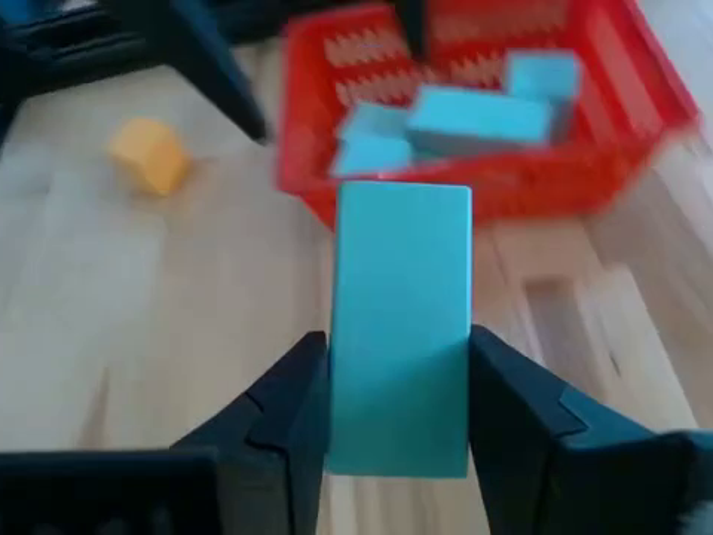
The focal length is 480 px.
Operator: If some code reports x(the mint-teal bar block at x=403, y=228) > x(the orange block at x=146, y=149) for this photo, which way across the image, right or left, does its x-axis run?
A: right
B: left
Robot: A
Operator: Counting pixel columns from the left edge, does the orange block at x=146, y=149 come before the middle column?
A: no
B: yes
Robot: B
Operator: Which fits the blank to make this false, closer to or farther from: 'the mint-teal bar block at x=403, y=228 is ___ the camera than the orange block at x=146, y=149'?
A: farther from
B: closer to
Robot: A
